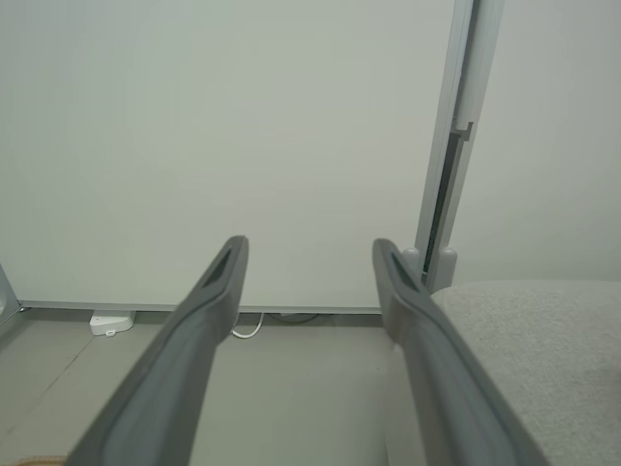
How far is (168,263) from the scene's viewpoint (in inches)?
27.49

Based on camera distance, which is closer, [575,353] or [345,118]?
[575,353]

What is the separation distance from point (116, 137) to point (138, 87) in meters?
0.104

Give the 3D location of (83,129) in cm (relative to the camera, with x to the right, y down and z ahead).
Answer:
(-41.8, -19.0, 57.0)

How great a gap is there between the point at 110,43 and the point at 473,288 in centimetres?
66.9

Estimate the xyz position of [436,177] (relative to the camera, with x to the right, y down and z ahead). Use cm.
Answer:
(24.2, -10.8, 60.2)

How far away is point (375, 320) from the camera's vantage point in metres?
0.820

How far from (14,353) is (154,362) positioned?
957 millimetres

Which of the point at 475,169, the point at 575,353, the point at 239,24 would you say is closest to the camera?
the point at 575,353

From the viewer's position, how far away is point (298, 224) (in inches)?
25.66

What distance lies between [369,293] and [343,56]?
1.598ft

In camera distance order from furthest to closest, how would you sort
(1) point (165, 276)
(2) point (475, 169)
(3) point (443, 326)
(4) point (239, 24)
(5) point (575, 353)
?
(1) point (165, 276) → (2) point (475, 169) → (4) point (239, 24) → (5) point (575, 353) → (3) point (443, 326)

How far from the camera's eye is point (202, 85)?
21.10 inches

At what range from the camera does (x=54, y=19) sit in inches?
19.39

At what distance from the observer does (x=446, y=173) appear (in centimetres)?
60.8

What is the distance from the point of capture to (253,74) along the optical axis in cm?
52.7

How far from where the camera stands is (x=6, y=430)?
0.549m

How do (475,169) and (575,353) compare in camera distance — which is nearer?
(575,353)

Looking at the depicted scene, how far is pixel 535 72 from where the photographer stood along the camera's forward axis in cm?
51.1

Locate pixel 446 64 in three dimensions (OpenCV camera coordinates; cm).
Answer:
(22.6, -28.0, 51.4)

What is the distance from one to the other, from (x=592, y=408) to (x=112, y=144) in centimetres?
74.4

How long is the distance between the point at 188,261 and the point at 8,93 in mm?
445

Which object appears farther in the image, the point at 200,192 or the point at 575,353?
the point at 200,192
